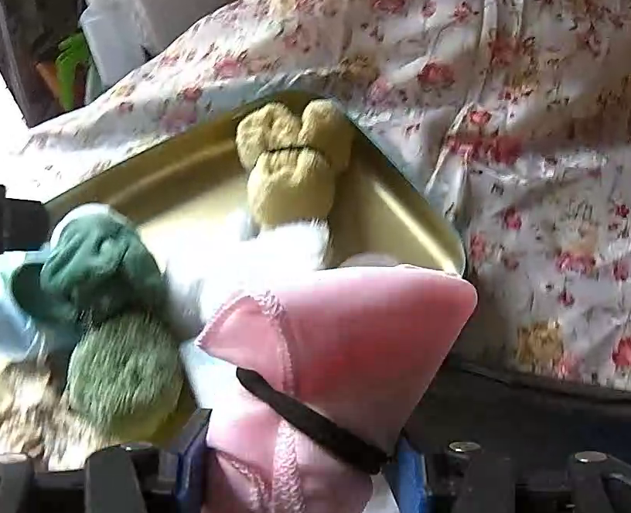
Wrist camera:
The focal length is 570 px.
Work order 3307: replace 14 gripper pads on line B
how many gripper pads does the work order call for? It calls for 14 gripper pads.
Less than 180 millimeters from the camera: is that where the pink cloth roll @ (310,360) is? yes
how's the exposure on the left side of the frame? Overexposed, washed out
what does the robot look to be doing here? Handling bundled cloths at a tray
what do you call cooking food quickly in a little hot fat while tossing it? Sautéing
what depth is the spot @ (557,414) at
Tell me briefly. The depth of the spot @ (557,414) is 252 millimeters.
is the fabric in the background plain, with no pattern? No, it's floral
